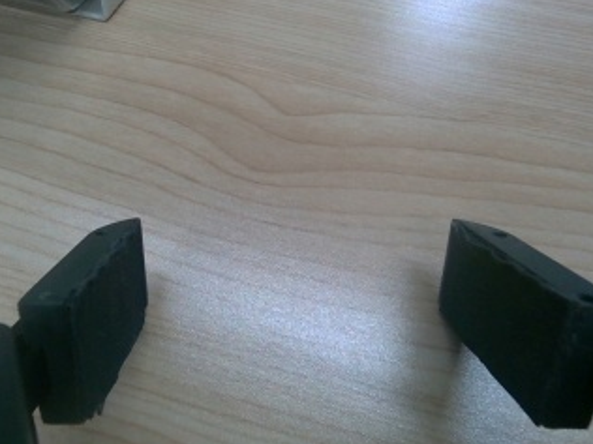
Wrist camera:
point (x=21, y=32) depth value (cm): 14.9
measured depth of point (x=291, y=216) (cm): 12.1
sensor-to-point (x=428, y=75) distance (cm): 15.2
point (x=289, y=38)-point (x=364, y=283) closer to camera: point (x=364, y=283)
point (x=261, y=19) depth (cm): 16.1
distance from camera to point (x=516, y=130) (cm): 14.3
